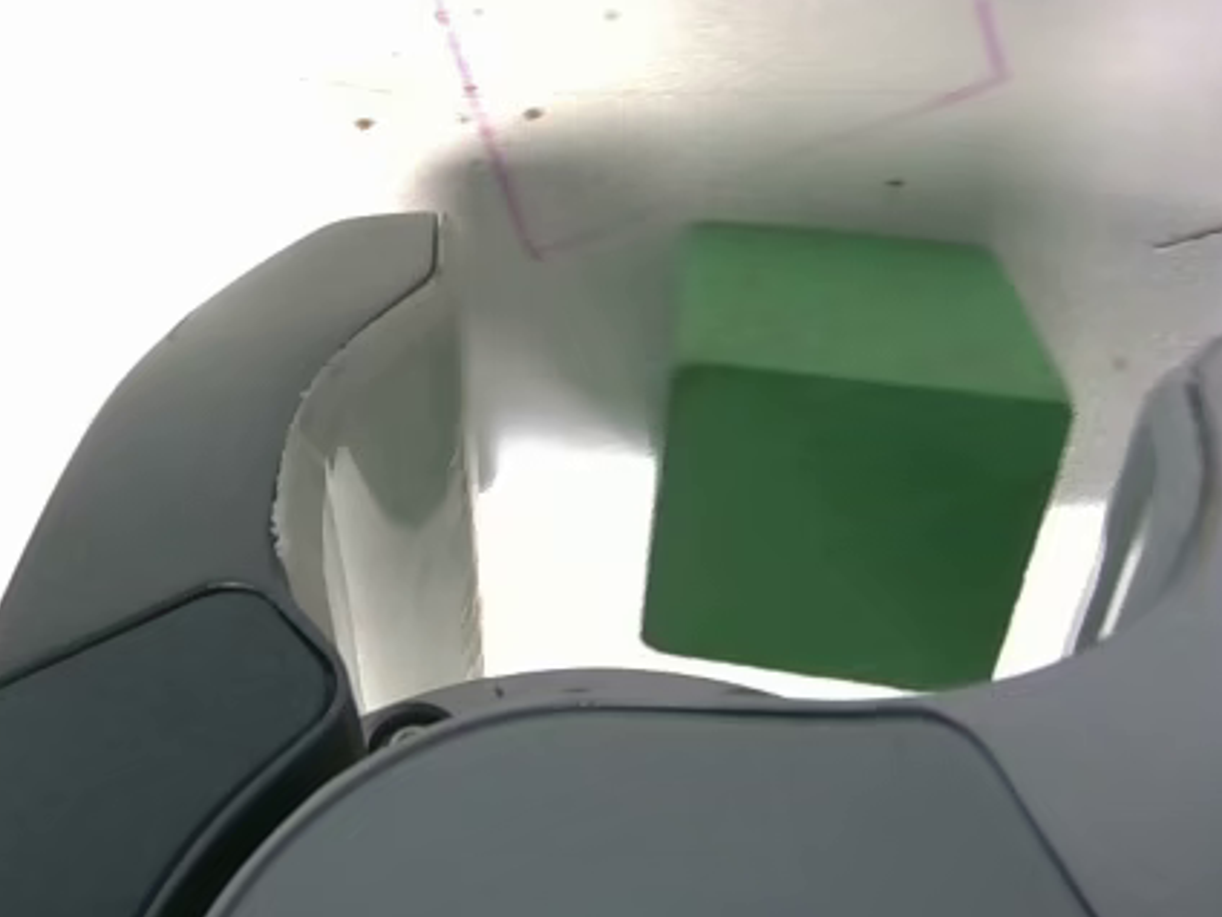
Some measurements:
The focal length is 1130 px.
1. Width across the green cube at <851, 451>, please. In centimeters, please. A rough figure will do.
4
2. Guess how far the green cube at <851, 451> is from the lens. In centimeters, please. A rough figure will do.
12
